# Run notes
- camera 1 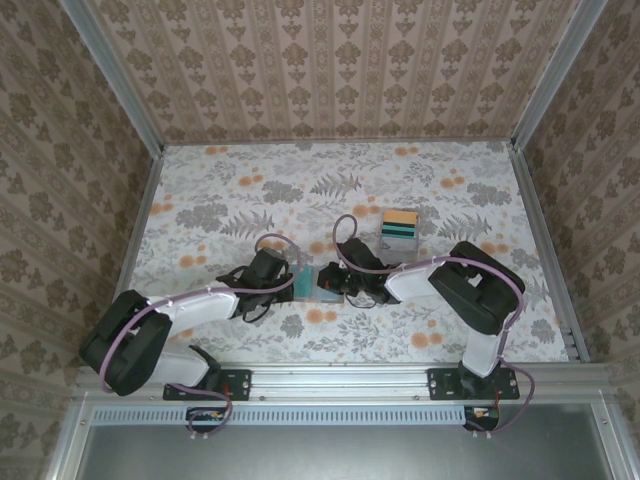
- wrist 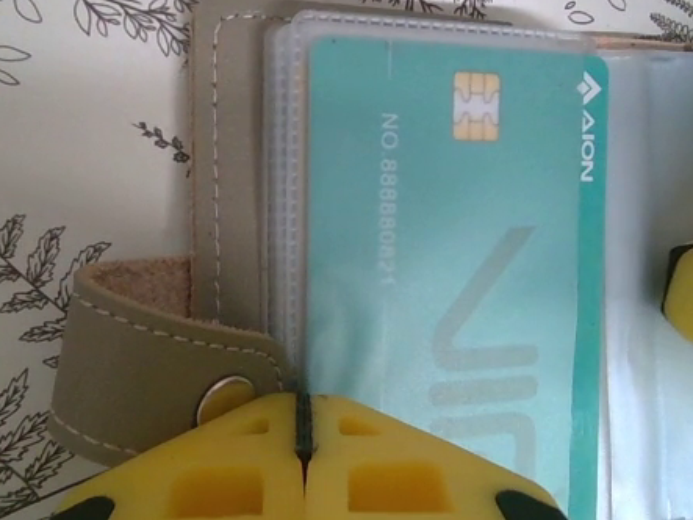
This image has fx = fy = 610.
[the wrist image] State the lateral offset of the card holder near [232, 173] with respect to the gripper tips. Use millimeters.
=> left by 11 millimeters
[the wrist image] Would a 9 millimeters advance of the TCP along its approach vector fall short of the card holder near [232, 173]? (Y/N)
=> Y
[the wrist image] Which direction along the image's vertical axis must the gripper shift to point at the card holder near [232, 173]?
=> up
